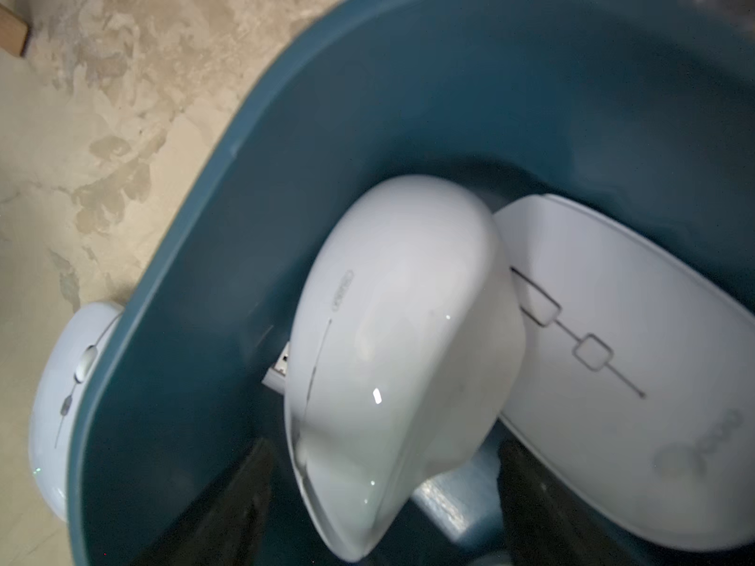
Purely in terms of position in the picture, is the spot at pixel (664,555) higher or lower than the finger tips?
lower
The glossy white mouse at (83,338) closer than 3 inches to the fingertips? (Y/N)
N
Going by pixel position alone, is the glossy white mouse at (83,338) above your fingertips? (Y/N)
Y
